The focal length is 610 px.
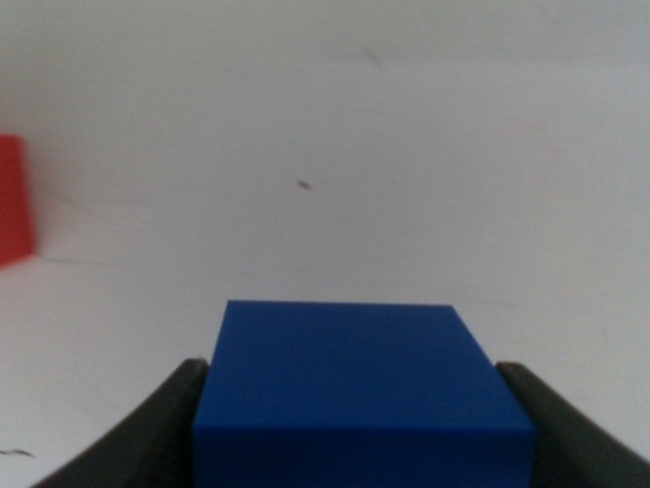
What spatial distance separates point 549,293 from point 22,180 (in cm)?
22.6

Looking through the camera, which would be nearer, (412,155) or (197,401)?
(197,401)

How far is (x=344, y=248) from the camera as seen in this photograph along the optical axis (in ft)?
0.875

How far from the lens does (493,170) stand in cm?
26.5

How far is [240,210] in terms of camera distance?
26.2 centimetres

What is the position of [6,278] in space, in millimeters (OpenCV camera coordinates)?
(-136, 15, 260)

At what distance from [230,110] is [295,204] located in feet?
0.156

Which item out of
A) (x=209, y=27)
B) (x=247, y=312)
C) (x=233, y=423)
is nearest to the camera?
(x=233, y=423)

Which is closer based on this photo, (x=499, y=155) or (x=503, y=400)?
(x=503, y=400)

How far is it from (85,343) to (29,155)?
0.084m

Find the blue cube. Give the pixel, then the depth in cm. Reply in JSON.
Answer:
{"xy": [364, 395], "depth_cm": 10.7}

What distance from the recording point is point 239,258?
0.264m

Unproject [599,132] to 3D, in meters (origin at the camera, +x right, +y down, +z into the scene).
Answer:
(0.117, -0.048, 0.265)

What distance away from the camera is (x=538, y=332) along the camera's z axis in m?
0.276

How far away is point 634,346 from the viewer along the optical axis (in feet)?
0.921

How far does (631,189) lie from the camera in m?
0.270

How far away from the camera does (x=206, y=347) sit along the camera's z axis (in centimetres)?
26.6

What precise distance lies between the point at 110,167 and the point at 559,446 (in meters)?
0.213
